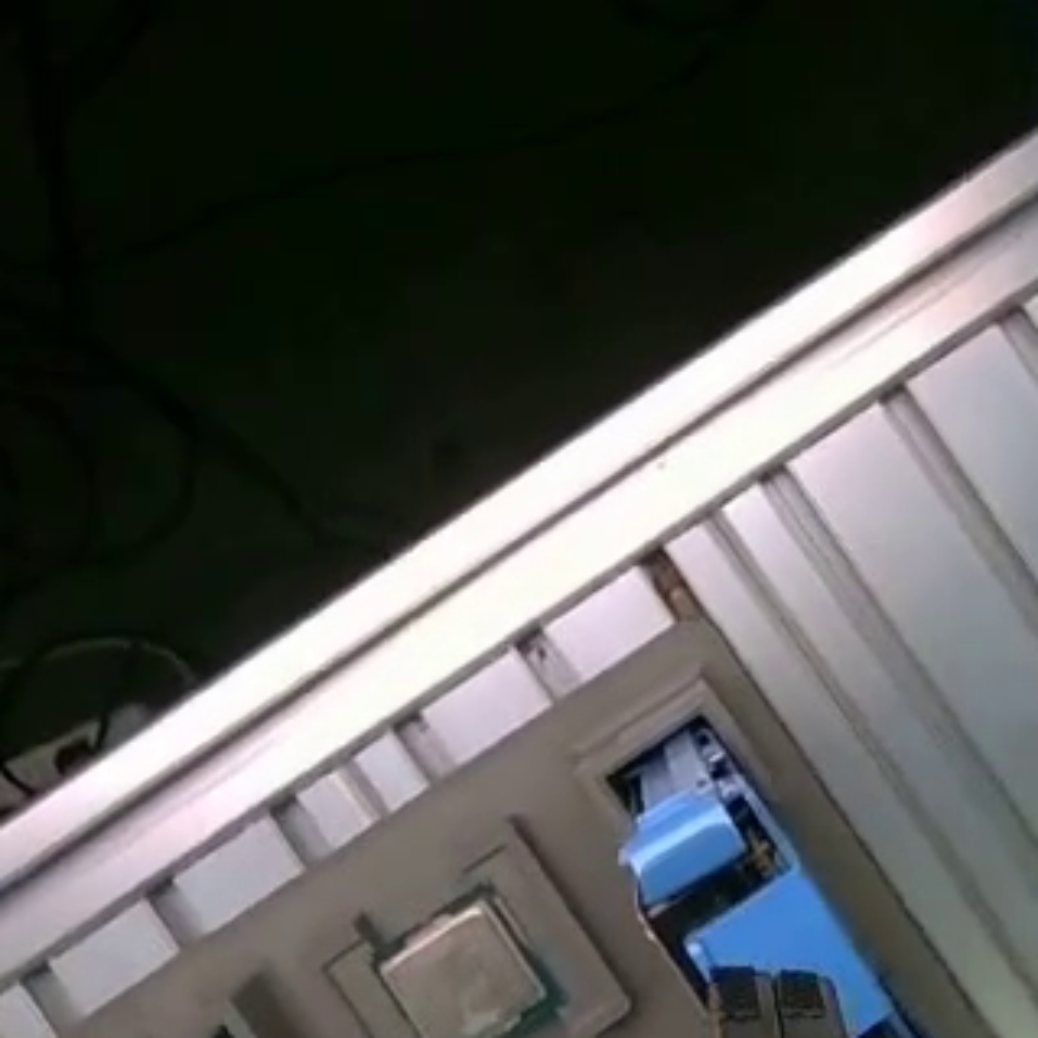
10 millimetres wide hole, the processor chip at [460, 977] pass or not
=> No
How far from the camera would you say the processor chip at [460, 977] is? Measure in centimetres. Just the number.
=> 32.6
